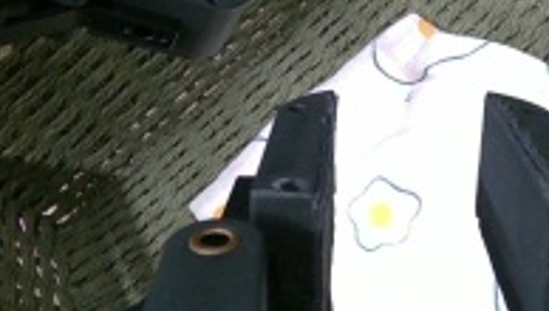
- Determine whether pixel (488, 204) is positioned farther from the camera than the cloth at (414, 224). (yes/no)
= No
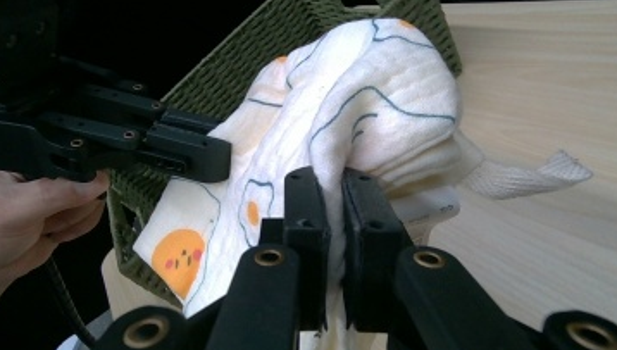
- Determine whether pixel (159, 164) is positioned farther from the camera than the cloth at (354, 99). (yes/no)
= Yes
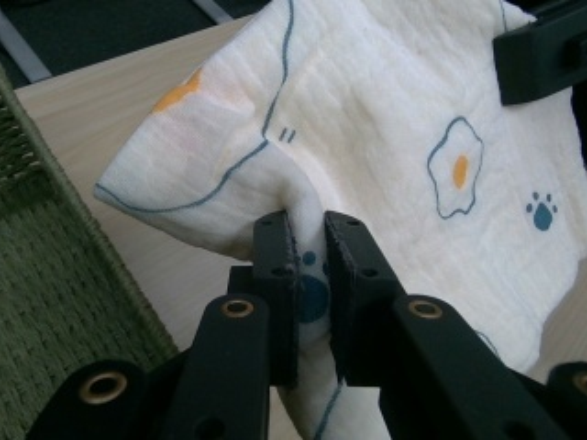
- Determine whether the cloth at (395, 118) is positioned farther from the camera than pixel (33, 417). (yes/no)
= No
